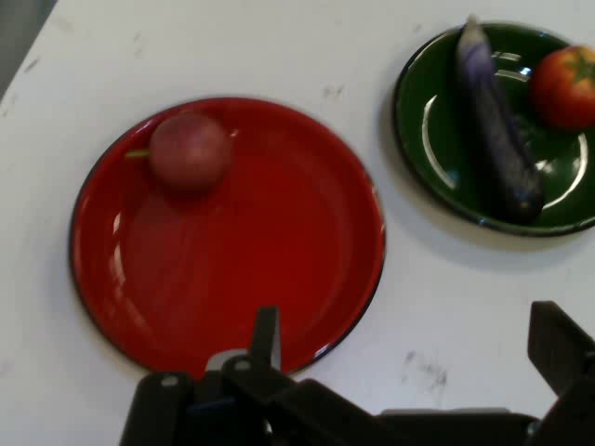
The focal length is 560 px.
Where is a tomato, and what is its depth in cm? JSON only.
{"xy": [562, 79], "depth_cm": 49.6}
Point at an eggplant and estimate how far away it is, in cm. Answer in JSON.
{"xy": [513, 174], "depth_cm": 47.7}
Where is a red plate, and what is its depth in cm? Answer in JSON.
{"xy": [174, 271], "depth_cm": 45.4}
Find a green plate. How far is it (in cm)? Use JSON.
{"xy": [432, 121], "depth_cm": 53.3}
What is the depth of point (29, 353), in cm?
42.4
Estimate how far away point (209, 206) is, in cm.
48.1
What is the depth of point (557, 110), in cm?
50.7
